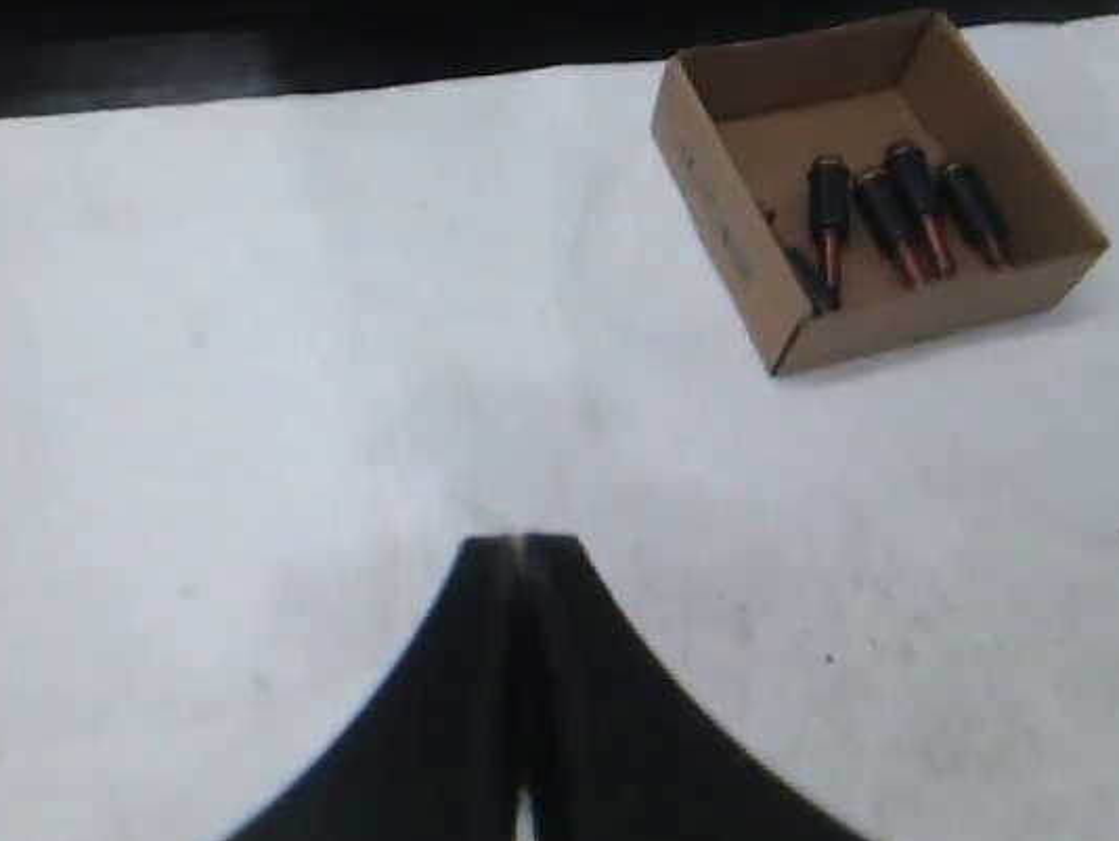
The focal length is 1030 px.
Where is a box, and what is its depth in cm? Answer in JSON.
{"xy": [747, 112], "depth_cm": 63.2}
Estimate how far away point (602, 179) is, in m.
0.588
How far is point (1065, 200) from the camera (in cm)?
54.9
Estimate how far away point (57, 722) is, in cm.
38.2
